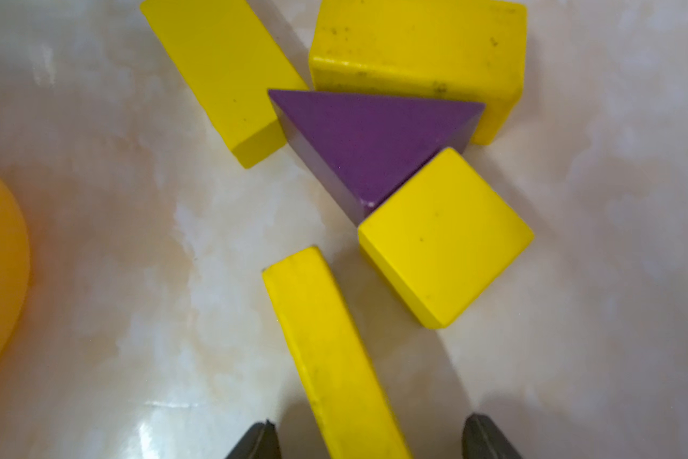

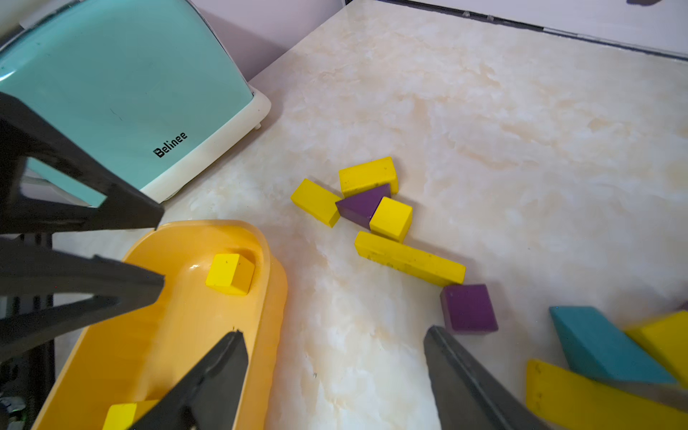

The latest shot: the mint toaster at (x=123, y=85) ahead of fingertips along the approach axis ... 22.2 centimetres.
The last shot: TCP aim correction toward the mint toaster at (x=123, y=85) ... Left by 23.1 centimetres, then up by 8.1 centimetres.
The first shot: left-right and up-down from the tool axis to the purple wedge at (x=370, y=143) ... Left by 0.1 centimetres, then up by 6.7 centimetres.
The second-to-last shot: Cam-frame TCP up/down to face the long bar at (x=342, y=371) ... Up.
